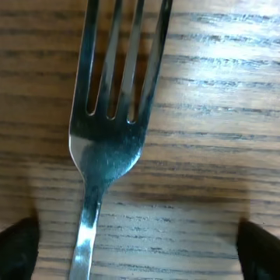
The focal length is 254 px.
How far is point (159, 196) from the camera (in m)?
0.091
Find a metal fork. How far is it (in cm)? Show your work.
Pixel: (107, 133)
Endpoints: (70, 131), (143, 144)
Span in pixels = √((143 − 70)² + (144 − 131)²) = 74 px
Physical span ≈ 2.4 cm
Depth = focal length × physical span / span in pixels = 254 × 2.4 / 74 = 8.2 cm
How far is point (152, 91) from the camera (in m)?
0.078
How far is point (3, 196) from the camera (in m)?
0.092
